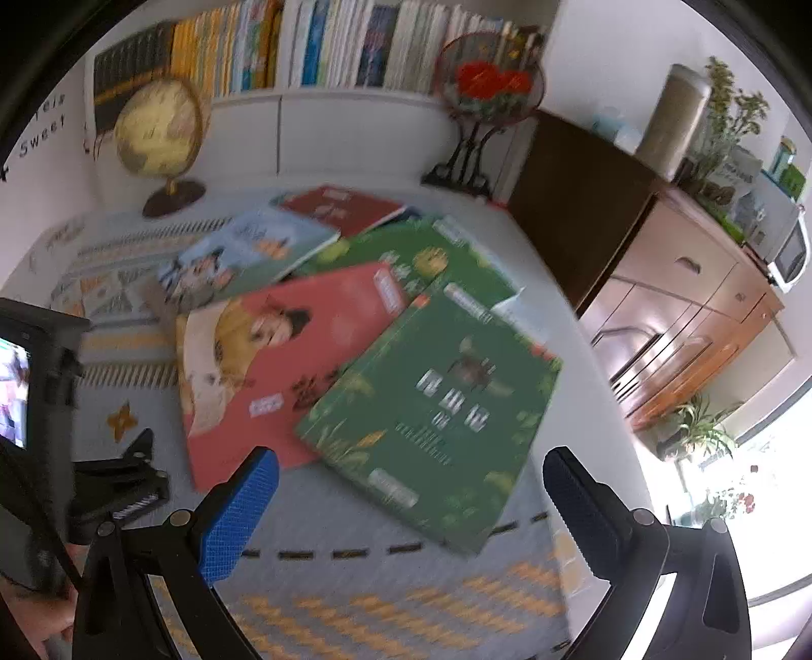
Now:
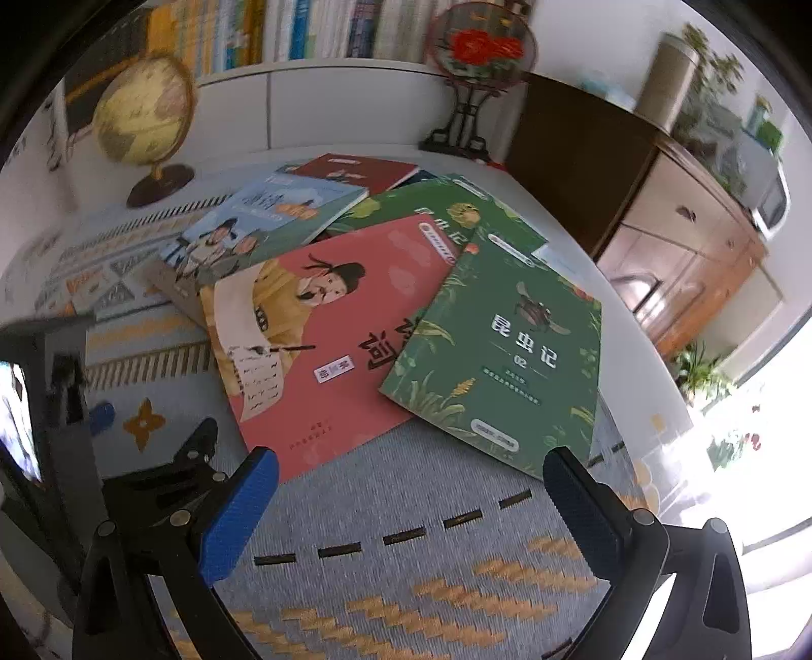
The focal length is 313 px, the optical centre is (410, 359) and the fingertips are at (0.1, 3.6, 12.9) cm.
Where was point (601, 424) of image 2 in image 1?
[523, 492]
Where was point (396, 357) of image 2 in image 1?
[315, 403]
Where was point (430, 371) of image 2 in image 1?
[342, 420]
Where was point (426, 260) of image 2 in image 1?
[370, 311]
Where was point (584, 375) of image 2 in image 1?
[514, 441]
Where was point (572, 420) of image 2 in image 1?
[485, 485]
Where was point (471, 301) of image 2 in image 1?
[404, 356]
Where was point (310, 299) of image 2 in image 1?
[259, 339]
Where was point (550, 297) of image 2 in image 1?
[500, 354]
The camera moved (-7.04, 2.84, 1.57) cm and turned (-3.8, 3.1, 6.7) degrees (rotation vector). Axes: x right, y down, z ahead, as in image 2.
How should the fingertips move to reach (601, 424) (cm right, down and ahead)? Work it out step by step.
In image 1: (523, 492)
Lens distortion: too large to triangulate
Depth ~ 23.2 cm
Right of the camera ~ 16.7 cm
Down from the camera ~ 5.7 cm
From the fingertips = (right, down, depth) - fingertips = (16.7, 5.7, 23.2) - (0.1, 3.6, 12.9) = (16.6, 2.1, 10.3) cm
Between the fingers? no
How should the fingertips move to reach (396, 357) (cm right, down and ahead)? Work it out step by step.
In image 1: (315, 403)
Lens distortion: small
With the camera's turn undone = (315, 403) rotated by (3.8, -3.1, -6.7) degrees = (302, 394)
Shift in x = 302 - 396 = -94 px
Pixels from centre = 302 - 410 = -108 px
Depth = (focal length * move right - pixels from centre * move ahead) / shift = (313 * (-7.04) - (-108) * 1.57) / (-94) = (-2203.52 - (-169.56)) / (-94) = -2033.96 / (-94) = 21.6 cm
Right of the camera = (x - centre x) * depth / focal length = (396 - 410) * 21.6 / 313 = -1.0 cm
Down from the camera = (y - centre y) * depth / focal length = (357 - 359) * 21.6 / 313 = -0.1 cm
From the fingertips = (right, down, depth) - fingertips = (-1.0, -0.1, 21.6) - (0.1, 3.6, 12.9) = (-1.1, -3.7, 8.7) cm
Between the fingers? no
